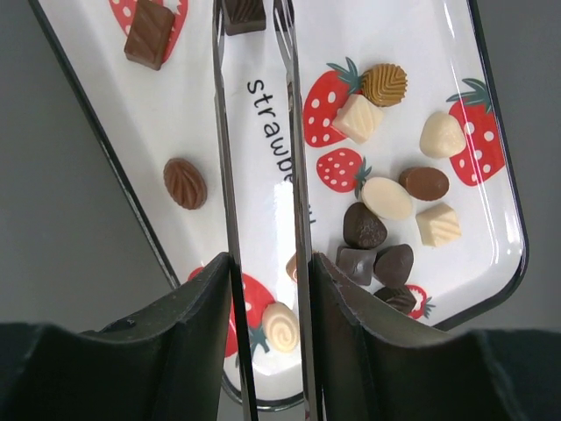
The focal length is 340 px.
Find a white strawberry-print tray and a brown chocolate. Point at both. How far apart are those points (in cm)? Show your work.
White strawberry-print tray: at (154, 114), depth ≈ 21.8 cm
Brown chocolate: at (152, 21), depth ≈ 20.6 cm
Gap in the image plane ≈ 5.3 cm
Depth gap = 21.8 − 20.6 = 1.2 cm
Distance = √(gap in the image plane² + depth gap²) = √(5.3² + 1.2²) = 5.4 cm
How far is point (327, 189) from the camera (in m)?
0.250
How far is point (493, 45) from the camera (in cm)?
25.6
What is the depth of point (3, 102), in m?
0.203
